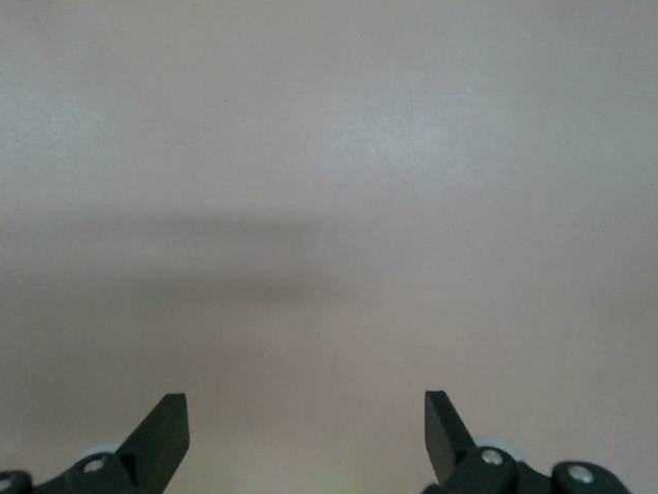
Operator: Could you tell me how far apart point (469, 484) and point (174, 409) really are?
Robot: 97 mm
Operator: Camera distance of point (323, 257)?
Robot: 610 mm
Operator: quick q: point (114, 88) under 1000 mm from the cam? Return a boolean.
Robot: True
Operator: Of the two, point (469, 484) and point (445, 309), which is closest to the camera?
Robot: Point (469, 484)
